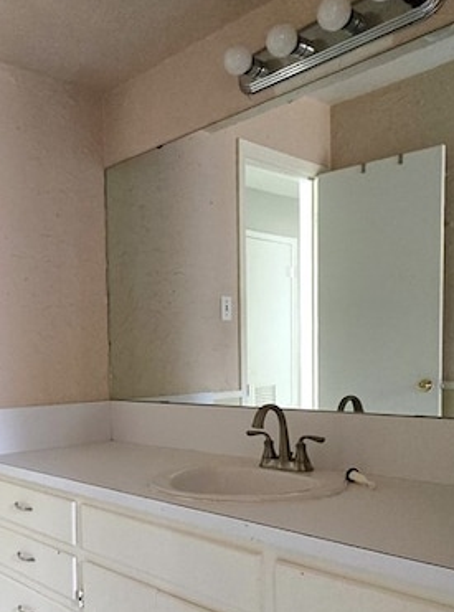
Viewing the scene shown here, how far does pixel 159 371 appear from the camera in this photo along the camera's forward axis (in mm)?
2094

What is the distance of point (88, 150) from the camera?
2275 millimetres

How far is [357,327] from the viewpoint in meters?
1.62

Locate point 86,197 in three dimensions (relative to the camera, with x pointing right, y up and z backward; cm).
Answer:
(-55, 40, -225)

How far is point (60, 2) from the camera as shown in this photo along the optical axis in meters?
1.71

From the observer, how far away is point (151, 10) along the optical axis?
1.78 metres

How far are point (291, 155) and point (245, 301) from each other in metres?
0.44

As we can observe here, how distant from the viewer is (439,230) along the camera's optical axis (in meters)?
1.51

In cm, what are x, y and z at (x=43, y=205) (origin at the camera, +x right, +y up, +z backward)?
(-67, 35, -211)

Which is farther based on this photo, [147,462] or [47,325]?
[47,325]

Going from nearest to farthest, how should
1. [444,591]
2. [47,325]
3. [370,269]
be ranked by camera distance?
[444,591] → [370,269] → [47,325]

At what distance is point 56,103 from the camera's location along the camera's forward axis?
2.20m

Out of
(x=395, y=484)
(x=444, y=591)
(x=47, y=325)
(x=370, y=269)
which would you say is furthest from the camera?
(x=47, y=325)

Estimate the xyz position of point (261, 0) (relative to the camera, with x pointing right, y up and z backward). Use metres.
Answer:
(0.08, 0.81, -1.77)

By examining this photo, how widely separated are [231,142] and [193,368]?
0.73m

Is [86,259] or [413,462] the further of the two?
[86,259]

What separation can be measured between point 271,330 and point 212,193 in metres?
0.51

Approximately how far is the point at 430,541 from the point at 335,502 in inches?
11.6

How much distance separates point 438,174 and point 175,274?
92cm

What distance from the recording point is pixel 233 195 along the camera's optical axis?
1928 millimetres

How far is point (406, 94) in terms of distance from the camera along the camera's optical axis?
157cm

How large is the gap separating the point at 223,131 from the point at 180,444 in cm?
102

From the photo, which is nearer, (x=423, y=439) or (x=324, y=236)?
(x=423, y=439)
